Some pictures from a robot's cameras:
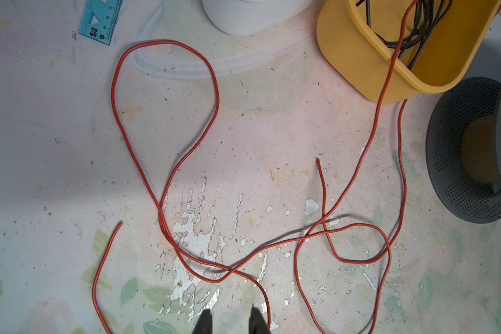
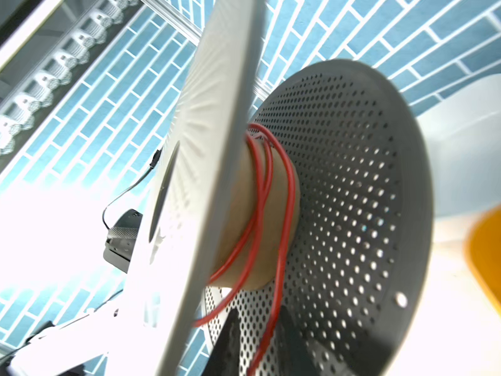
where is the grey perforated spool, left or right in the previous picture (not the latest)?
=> Right
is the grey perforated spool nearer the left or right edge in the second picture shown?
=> Right
